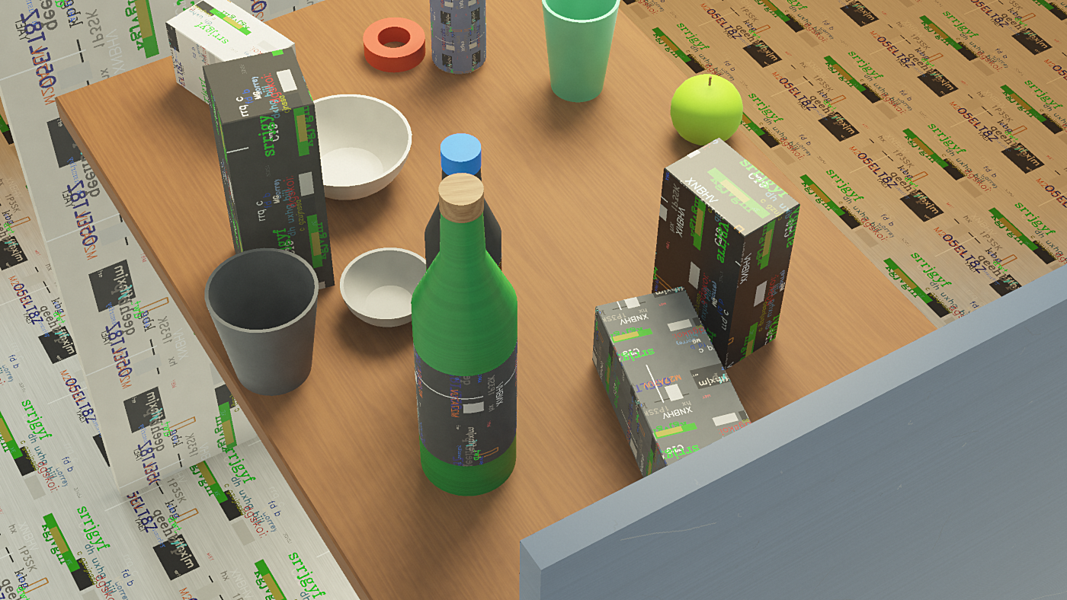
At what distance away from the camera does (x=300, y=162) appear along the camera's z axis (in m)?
1.355

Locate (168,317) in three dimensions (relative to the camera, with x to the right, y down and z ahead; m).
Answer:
(-0.479, 0.024, 2.246)

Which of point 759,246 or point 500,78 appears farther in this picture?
point 500,78

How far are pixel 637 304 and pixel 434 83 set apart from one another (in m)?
0.391

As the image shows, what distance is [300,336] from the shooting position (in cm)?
134.4

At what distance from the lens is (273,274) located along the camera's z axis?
4.550ft

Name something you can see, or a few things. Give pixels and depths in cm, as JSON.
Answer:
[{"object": "cup", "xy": [262, 304], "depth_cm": 140.7}]

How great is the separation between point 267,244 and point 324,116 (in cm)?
20.5

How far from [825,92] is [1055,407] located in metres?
2.031

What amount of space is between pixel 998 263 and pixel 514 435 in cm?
164.9

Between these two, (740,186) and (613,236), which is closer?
(740,186)

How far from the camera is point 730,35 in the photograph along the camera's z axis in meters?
3.133

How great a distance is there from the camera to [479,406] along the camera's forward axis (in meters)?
1.248

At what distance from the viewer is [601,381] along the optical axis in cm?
140.8

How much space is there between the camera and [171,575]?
2361mm

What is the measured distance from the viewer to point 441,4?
62.70 inches

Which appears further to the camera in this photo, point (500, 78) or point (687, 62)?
point (687, 62)

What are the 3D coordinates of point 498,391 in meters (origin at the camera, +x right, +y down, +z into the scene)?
(-0.026, 0.067, 1.247)
